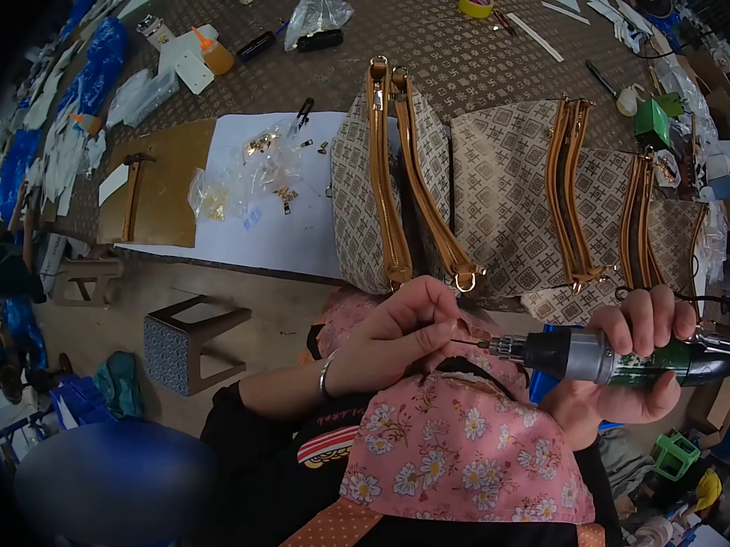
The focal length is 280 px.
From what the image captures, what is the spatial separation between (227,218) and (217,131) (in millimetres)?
223

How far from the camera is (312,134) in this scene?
51.9 centimetres

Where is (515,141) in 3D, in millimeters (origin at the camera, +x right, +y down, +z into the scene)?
(240, -220, 374)

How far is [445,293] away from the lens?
0.671 feet

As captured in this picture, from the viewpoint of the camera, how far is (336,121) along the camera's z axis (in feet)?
1.711

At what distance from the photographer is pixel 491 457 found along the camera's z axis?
161 mm

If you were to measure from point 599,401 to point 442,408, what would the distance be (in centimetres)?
12.2

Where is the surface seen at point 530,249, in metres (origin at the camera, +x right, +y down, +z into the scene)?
(0.231, -0.035, 0.345)

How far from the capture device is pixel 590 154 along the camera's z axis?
341 mm

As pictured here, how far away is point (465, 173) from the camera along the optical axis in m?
0.415

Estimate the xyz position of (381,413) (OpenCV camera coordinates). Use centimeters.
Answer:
(1.0, 9.7, 17.6)

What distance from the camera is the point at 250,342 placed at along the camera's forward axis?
129.9 centimetres

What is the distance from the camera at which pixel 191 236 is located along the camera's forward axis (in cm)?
53.7

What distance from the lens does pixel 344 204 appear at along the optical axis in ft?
1.460

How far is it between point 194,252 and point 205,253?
0.039m

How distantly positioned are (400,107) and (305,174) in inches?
9.94

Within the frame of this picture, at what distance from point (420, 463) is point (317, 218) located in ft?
1.487
